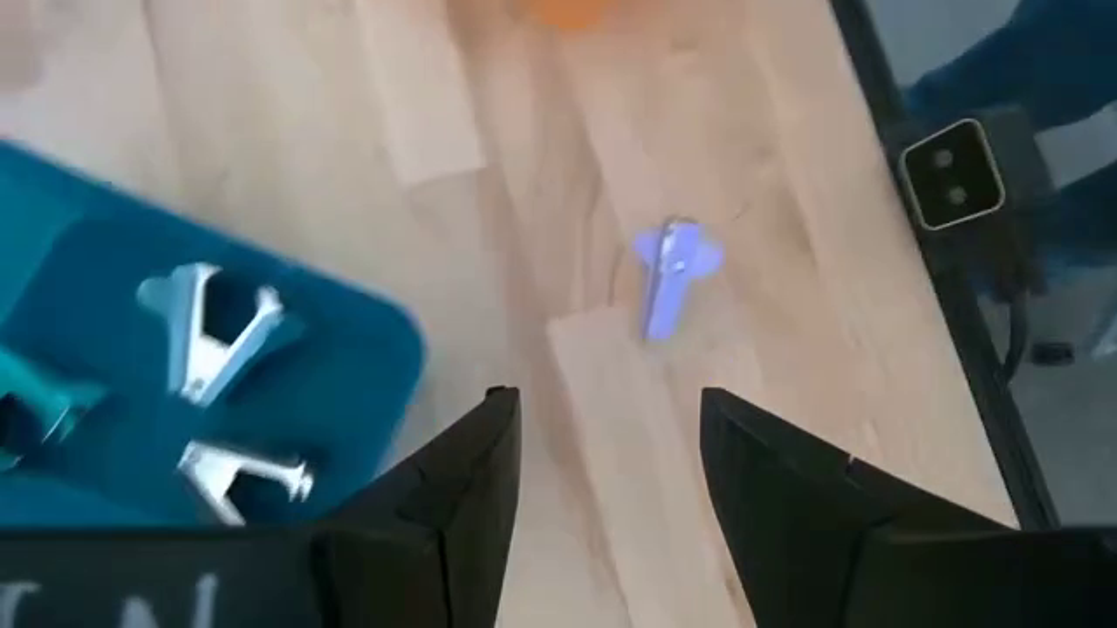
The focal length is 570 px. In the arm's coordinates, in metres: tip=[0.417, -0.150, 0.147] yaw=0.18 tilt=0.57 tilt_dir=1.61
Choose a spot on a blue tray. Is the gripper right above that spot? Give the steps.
Blue tray: pixel (316, 403)
Going straight down, the gripper lands at: (557, 431)
Gap right in the image ≈ -0.104 m
Gap up in the image ≈ 0.011 m
Image right, in the arm's axes = (cos(yaw), sin(yaw)) = (cos(0.18), sin(0.18)) = (0.984, 0.179)
Image up, in the arm's axes = (-sin(yaw), cos(yaw)) = (-0.179, 0.984)
Move = gap right * image right + gap up * image up = -0.104 * (0.984, 0.179) + 0.011 * (-0.179, 0.984) = (-0.104, -0.008) m
Target = tip + move = (0.417, -0.150) + (-0.104, -0.008) = (0.313, -0.158) m
Length of the move = sqrt((-0.104)^2 + (-0.008)^2) = 0.104 m
Lined up (within 0.02 m)? 0.104 >= 0.02, so no
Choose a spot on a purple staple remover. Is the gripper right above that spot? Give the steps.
Purple staple remover: pixel (681, 253)
Going straight down, the gripper lands at: (557, 431)
Gap right in the image ≈ 0.049 m
Gap up in the image ≈ 0.071 m
Image right, in the arm's axes = (cos(yaw), sin(yaw)) = (cos(0.18), sin(0.18)) = (0.984, 0.179)
Image up, in the arm's axes = (-sin(yaw), cos(yaw)) = (-0.179, 0.984)
Move = gap right * image right + gap up * image up = 0.049 * (0.984, 0.179) + 0.071 * (-0.179, 0.984) = (0.036, 0.079) m
Target = tip + move = (0.417, -0.150) + (0.036, 0.079) = (0.453, -0.071) m
Length of the move = sqrt(0.036^2 + 0.079^2) = 0.087 m
Lined up (within 0.02 m)? 0.087 >= 0.02, so no
